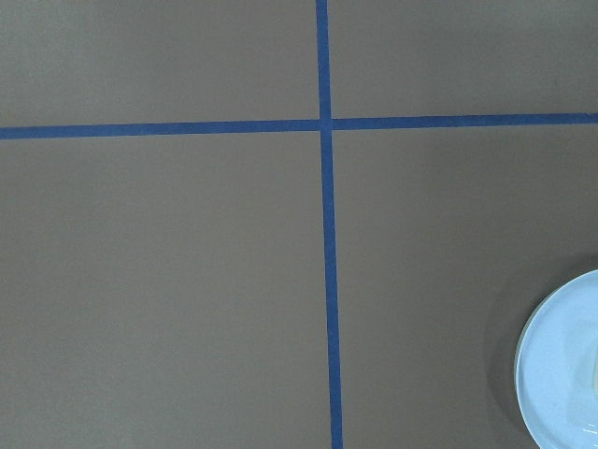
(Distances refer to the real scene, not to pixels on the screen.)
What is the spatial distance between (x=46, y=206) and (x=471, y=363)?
397 mm

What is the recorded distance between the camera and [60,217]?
376mm

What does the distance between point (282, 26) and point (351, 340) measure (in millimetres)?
282

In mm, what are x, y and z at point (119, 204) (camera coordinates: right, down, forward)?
(-156, -19, 377)

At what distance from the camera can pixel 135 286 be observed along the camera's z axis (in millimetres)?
377

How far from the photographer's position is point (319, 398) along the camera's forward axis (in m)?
0.38

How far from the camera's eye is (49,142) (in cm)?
37.5

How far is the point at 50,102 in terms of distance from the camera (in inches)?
14.77

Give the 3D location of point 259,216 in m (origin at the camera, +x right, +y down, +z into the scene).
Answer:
(-0.035, -0.009, 0.380)

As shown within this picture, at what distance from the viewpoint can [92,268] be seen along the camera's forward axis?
0.38m

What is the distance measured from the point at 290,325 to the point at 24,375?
0.770ft

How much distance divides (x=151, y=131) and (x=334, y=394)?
280mm

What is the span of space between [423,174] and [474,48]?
0.397ft

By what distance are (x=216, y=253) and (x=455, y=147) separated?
0.23m

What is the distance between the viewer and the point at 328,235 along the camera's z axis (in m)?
0.38

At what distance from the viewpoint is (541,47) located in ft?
1.26

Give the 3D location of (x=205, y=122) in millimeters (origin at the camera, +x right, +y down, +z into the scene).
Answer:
(-82, -91, 379)

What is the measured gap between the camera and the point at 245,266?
38.0cm
